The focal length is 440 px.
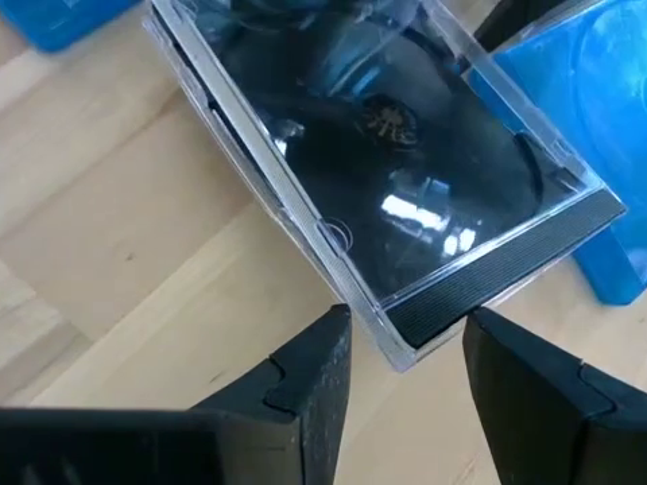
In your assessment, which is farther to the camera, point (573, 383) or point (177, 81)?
point (177, 81)

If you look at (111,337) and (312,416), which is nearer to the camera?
(312,416)

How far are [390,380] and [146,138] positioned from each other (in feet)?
0.453

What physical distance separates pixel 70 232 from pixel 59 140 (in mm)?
35

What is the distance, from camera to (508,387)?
0.073 metres

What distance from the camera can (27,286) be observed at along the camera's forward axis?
156mm

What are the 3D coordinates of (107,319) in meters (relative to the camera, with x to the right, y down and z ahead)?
(-0.076, 0.028, 0.159)

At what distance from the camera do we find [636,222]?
19.4 centimetres

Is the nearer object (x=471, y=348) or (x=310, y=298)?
(x=471, y=348)

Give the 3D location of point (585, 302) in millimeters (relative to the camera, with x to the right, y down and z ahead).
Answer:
(134, 31, 213)

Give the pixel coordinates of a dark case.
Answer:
[379,148]

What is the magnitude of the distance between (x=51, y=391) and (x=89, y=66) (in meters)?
0.120

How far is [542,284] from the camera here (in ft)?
0.682

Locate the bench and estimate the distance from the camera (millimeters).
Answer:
(42,270), 157 millimeters

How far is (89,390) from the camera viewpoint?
0.505 feet

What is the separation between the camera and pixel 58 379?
0.500 feet

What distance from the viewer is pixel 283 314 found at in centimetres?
17.5

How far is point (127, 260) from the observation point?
6.48 inches

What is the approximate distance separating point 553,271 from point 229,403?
198mm
